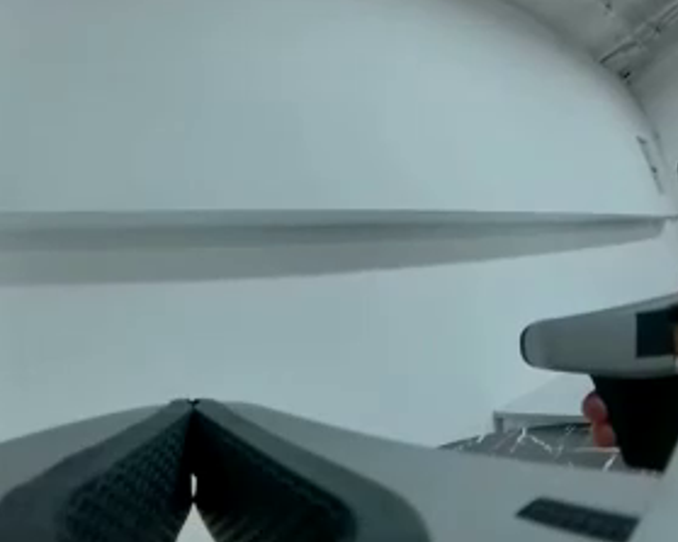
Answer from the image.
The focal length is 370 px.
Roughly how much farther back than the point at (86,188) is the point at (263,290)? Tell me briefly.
Something like 36 cm.
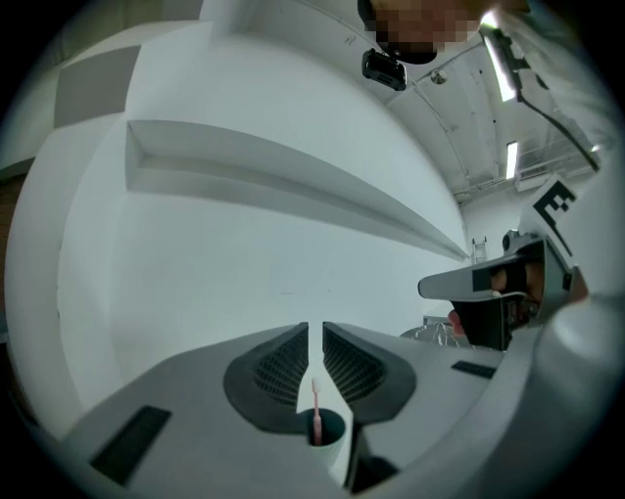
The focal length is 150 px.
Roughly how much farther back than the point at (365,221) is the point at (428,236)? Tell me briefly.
Something like 52 cm.
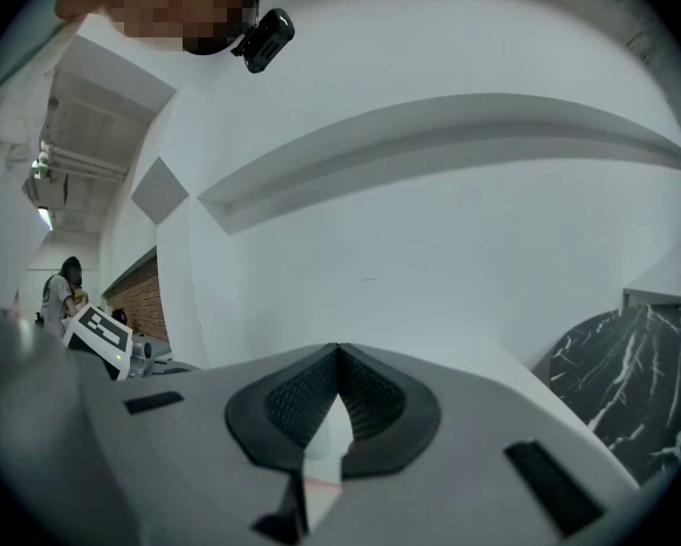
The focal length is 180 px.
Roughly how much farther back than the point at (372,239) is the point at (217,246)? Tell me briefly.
Something like 11 cm.
